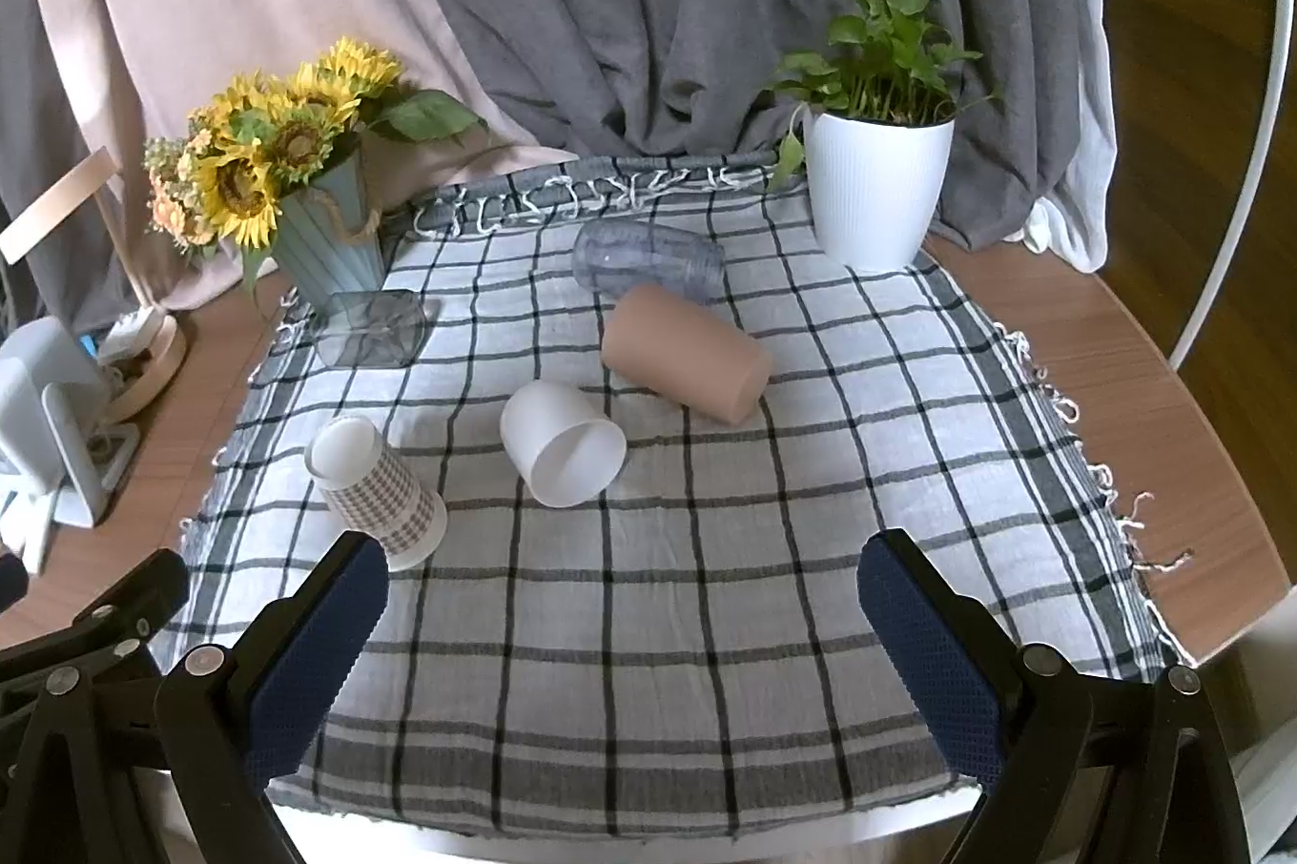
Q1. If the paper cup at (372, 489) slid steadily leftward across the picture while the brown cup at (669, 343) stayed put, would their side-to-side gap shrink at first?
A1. No

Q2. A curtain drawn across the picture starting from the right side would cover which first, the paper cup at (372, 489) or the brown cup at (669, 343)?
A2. The brown cup

